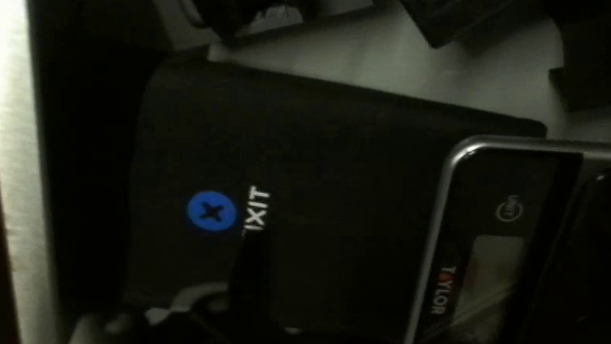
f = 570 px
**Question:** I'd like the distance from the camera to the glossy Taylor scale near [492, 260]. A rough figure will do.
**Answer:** 25 cm.

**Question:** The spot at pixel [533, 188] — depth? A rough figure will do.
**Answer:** 22 cm.

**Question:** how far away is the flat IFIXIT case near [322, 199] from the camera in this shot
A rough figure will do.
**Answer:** 24 cm.

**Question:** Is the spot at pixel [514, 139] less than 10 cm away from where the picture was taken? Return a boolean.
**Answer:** False

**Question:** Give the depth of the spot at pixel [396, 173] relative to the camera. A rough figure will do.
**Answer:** 24 cm.

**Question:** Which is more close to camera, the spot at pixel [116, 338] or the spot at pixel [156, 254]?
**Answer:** The spot at pixel [116, 338].

